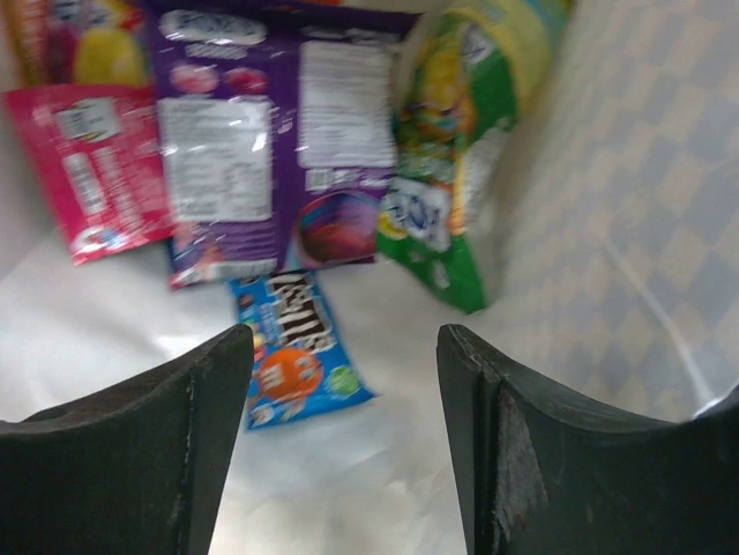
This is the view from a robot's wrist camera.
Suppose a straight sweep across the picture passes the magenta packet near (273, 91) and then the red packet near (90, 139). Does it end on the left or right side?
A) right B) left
B)
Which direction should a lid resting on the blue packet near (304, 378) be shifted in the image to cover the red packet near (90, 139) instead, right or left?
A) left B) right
A)
